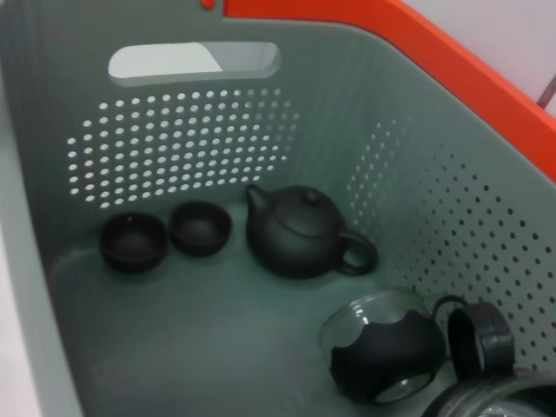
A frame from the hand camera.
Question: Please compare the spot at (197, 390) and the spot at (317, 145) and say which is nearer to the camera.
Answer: The spot at (197, 390)

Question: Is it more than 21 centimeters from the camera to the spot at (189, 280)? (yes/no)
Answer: Yes

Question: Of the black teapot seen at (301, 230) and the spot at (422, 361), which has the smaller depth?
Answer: The spot at (422, 361)

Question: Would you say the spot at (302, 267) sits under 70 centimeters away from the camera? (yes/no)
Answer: Yes

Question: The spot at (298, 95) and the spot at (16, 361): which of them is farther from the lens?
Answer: The spot at (298, 95)

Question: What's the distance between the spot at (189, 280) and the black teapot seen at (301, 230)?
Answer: Roughly 9.0 centimeters

